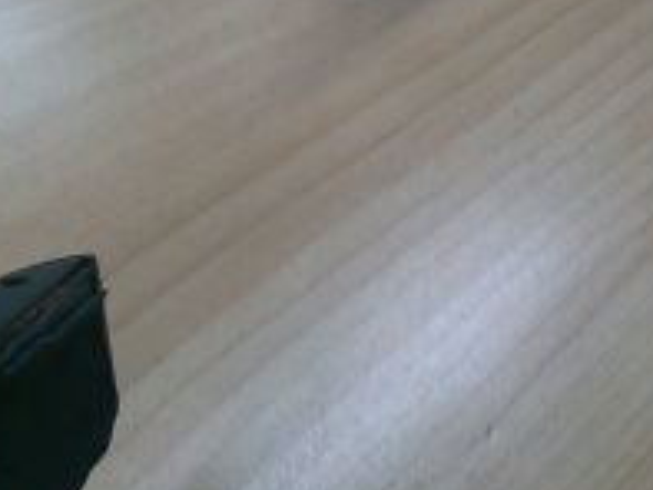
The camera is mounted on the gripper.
Seen from the camera, the counter at x=488, y=283 lies at a depth of 5.9 inches.
The estimated distance from point x=217, y=455 to point x=472, y=190 is 3.2 inches.
The range offset of point x=435, y=14 beyond point x=233, y=349 is 2.2 inches.
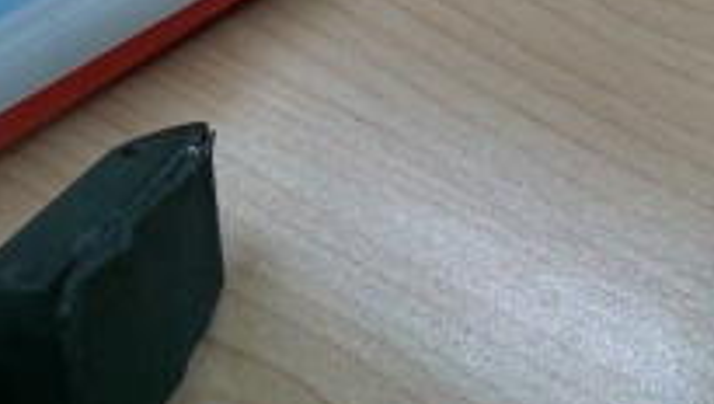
Seen from the camera, point x=492, y=388 lies at a depth of 3.9 inches.
The estimated distance from point x=315, y=322 to point x=712, y=137 is 2.5 inches.
